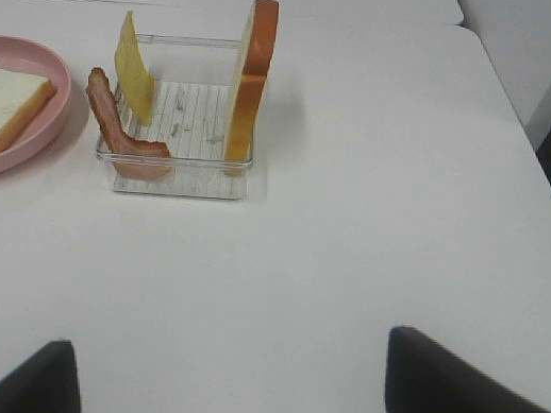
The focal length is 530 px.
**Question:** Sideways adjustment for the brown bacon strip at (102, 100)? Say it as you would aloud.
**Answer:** Left ninety-three millimetres.

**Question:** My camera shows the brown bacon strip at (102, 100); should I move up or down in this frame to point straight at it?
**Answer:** Up.

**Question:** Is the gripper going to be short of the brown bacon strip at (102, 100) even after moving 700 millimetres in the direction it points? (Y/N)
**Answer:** N.

